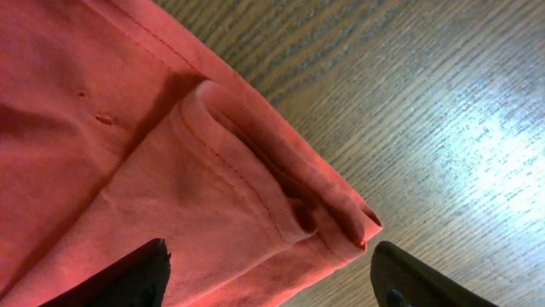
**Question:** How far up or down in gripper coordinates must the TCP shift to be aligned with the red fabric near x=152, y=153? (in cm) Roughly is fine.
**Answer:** Move the gripper 3 centimeters up.

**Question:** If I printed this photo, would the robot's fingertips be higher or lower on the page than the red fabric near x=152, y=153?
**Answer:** The robot's fingertips are lower in the photo.

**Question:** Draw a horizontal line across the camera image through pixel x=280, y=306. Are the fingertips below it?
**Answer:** No.

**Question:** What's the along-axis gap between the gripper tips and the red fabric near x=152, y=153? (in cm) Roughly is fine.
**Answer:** It's 2 centimeters.

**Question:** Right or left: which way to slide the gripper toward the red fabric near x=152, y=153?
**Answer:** The answer is left.

